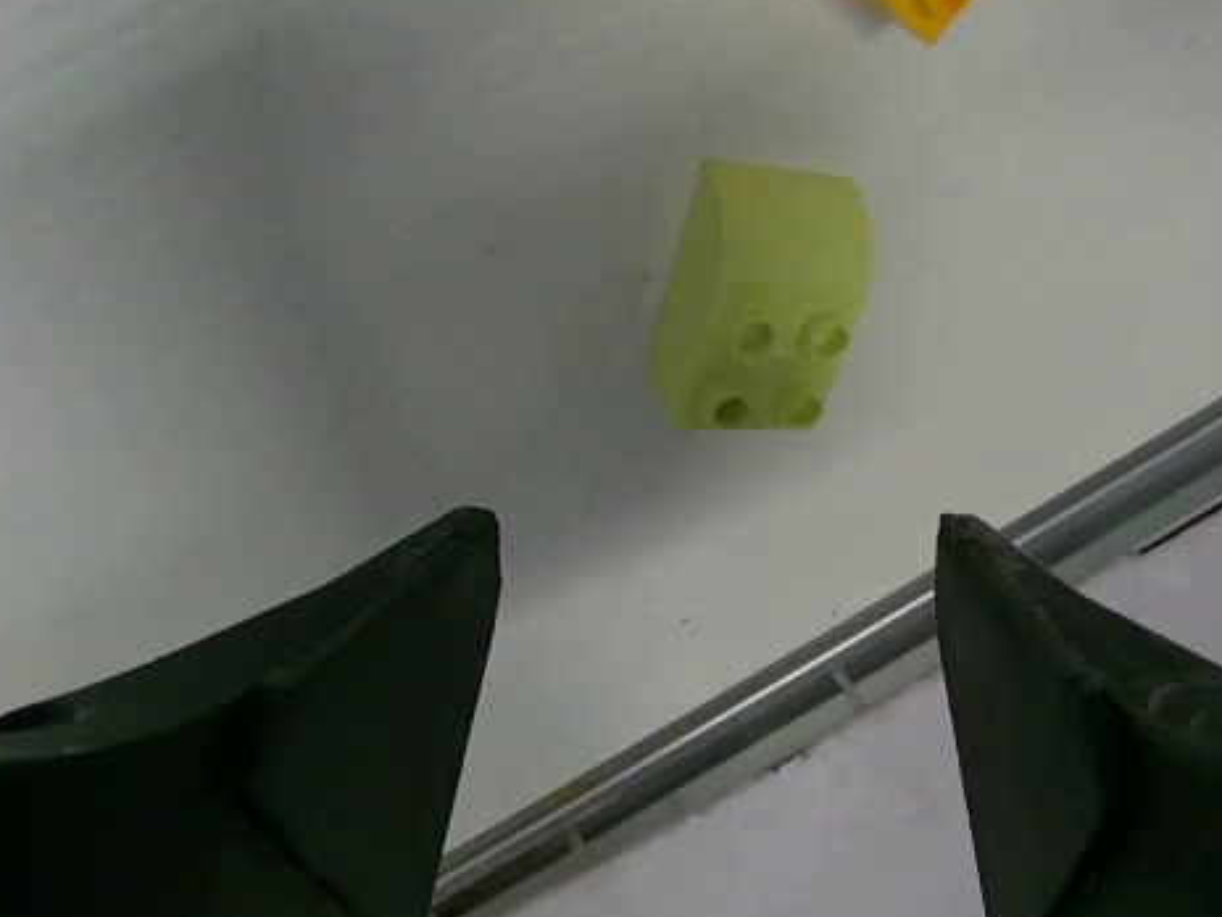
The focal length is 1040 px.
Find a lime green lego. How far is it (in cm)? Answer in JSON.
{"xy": [765, 301], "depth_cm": 18.6}
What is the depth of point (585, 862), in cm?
30.7
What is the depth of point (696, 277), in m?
0.19
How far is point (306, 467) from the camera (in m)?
0.19
